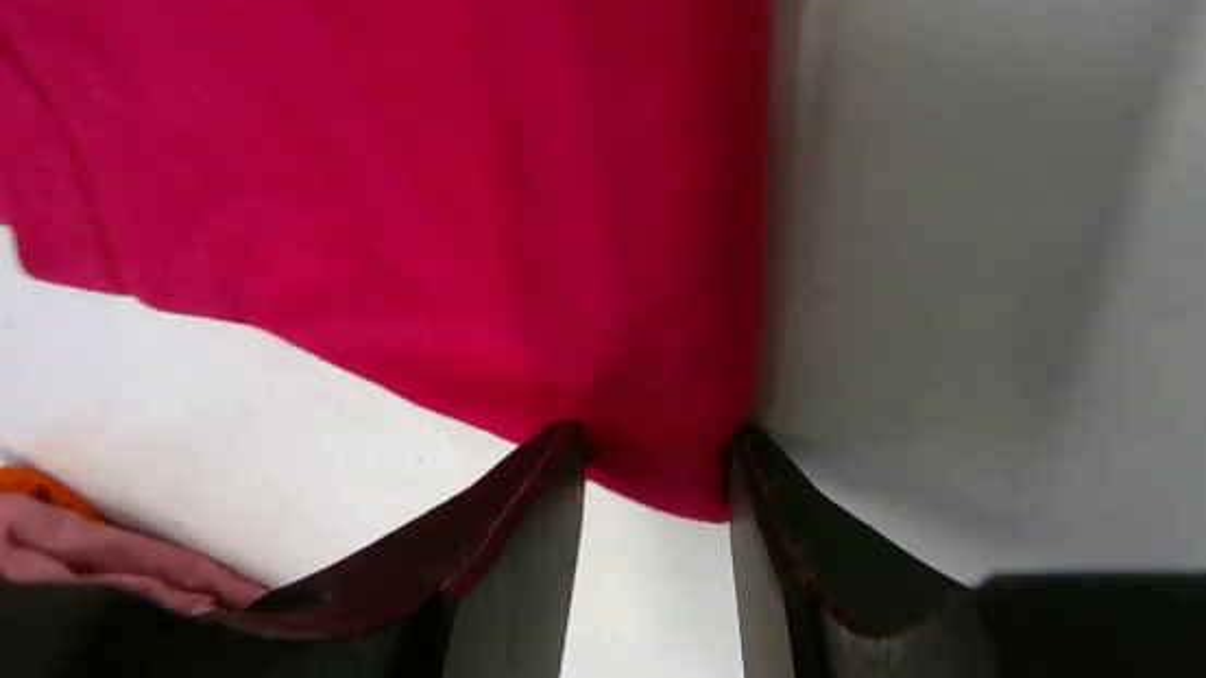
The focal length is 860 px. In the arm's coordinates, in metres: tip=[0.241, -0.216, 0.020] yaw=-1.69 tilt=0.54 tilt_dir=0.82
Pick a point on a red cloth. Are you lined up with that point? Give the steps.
Red cloth: at (389, 88)
Spot straight below the gripper: (657, 439)
Gap right in the picture: about -0.045 m
Gap up in the picture: about 0.056 m
Picture right, in the arm's axes = (cos(yaw), sin(yaw)) = (cos(-1.69), sin(-1.69)) = (-0.119, -0.993)
Picture up, in the arm's axes = (-sin(yaw), cos(yaw)) = (0.993, -0.119)
Move = gap right * picture right + gap up * picture up = -0.045 * (-0.119, -0.993) + 0.056 * (0.993, -0.119) = (0.061, 0.038) m
Goal = tip + move = (0.241, -0.216) + (0.061, 0.038) = (0.302, -0.178) m
Distance to move = sqrt(0.061^2 + 0.038^2) = 0.072 m
Lined up (within 0.02 m)? 0.072 >= 0.02, so no
